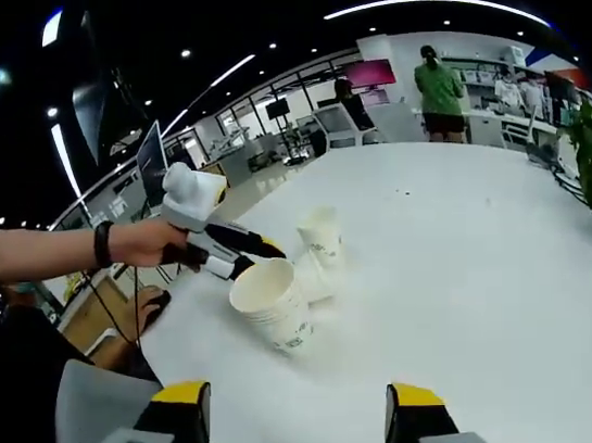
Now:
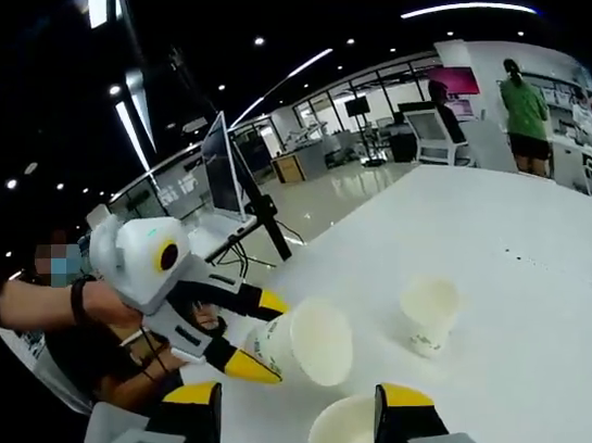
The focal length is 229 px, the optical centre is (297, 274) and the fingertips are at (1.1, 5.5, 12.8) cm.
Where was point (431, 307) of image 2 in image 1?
[318, 220]
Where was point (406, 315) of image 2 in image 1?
[303, 229]
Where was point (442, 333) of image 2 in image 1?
[333, 240]
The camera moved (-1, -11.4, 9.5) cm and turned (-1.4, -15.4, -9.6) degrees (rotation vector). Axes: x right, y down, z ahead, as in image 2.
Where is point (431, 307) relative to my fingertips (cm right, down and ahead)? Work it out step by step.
In image 1: (318, 220)
Lens distortion: too large to triangulate
Depth by eye ≈ 22.2 cm
Right of the camera ≈ 15.0 cm
Down from the camera ≈ 3.8 cm
Offset = (right, down, depth) - fingertips = (15.0, 3.8, 22.2) - (1.1, 5.5, 12.8) = (13.9, -1.7, 9.4) cm
Is that point where the fingertips would close? no
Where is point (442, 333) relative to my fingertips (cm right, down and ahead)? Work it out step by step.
In image 1: (333, 240)
Lens distortion: too large to triangulate
Depth by eye ≈ 21.9 cm
Right of the camera ≈ 16.8 cm
Down from the camera ≈ 6.9 cm
Offset = (right, down, depth) - fingertips = (16.8, 6.9, 21.9) - (1.1, 5.5, 12.8) = (15.7, 1.4, 9.1) cm
Is that point where the fingertips would close? no
